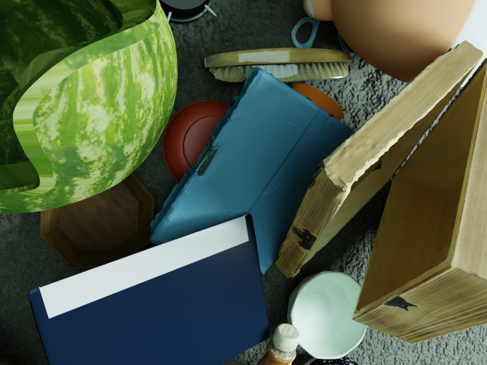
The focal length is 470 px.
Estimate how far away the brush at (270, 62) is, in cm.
60.2
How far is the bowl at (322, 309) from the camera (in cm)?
64.4
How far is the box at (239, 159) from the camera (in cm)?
55.1
